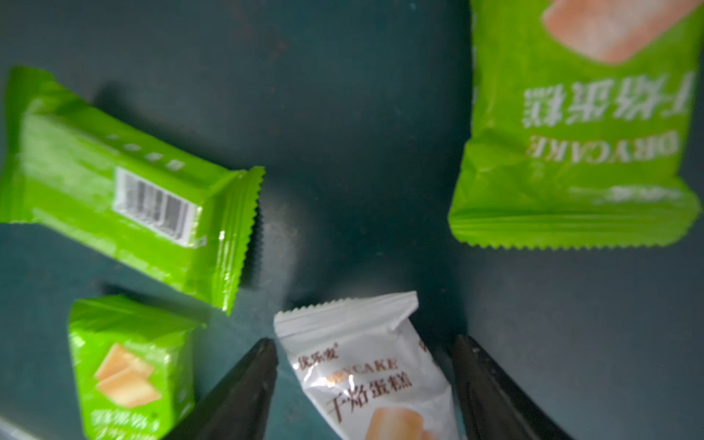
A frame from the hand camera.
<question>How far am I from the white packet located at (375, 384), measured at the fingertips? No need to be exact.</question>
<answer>24 millimeters</answer>
